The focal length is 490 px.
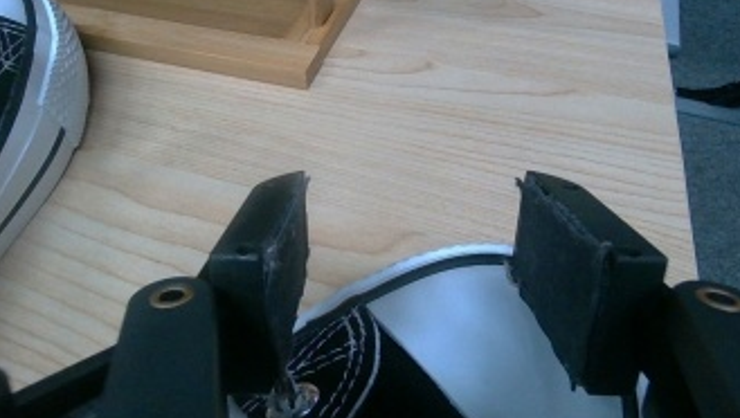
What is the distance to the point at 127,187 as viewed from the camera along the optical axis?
7.20 inches

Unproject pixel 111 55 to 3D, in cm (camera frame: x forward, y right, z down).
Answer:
(23.5, -12.7, -7.6)

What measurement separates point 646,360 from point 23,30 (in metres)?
0.219

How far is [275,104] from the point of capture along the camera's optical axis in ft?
0.698

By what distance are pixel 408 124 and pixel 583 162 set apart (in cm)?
7.1

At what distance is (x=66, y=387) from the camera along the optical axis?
6.4 cm

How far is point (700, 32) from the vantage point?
121.5 cm

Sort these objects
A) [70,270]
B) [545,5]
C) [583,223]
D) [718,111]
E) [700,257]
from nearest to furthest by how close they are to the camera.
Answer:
[583,223] → [70,270] → [545,5] → [700,257] → [718,111]

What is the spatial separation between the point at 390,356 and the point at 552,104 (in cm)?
15.9

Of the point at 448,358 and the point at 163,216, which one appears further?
the point at 163,216

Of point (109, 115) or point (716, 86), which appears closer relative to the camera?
point (109, 115)

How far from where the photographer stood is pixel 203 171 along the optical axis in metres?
0.188

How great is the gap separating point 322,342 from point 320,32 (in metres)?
0.184

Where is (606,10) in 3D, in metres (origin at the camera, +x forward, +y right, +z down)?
(0.262, 0.128, -0.108)

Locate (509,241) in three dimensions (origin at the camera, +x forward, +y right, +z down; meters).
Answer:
(0.166, 0.047, 0.011)

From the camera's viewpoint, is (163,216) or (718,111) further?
(718,111)

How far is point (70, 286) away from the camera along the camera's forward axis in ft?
0.515

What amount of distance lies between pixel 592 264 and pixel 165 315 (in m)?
0.061

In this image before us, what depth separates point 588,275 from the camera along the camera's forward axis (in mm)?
75

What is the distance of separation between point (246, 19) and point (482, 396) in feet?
0.707

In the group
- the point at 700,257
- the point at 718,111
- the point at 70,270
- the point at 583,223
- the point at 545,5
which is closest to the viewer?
the point at 583,223

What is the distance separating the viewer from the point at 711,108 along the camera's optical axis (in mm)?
1074

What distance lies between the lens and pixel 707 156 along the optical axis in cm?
98.9
